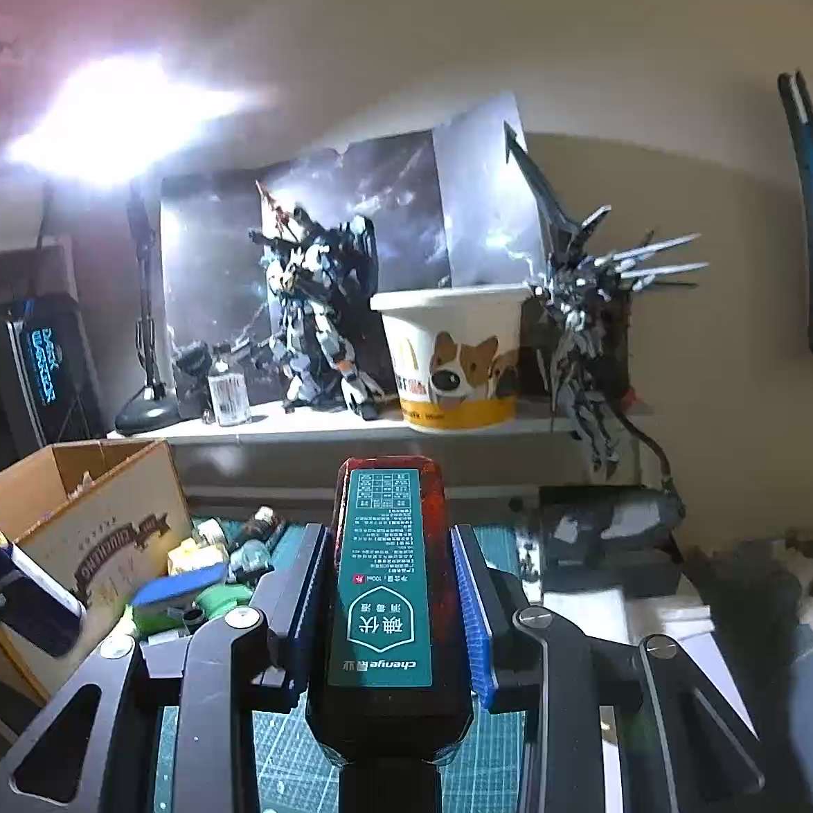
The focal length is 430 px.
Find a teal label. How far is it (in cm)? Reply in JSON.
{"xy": [379, 637], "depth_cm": 8.8}
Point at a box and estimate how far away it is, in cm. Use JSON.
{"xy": [102, 540], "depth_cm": 36.6}
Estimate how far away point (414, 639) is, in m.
0.09
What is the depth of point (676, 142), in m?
0.42
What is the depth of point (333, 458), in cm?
61.1
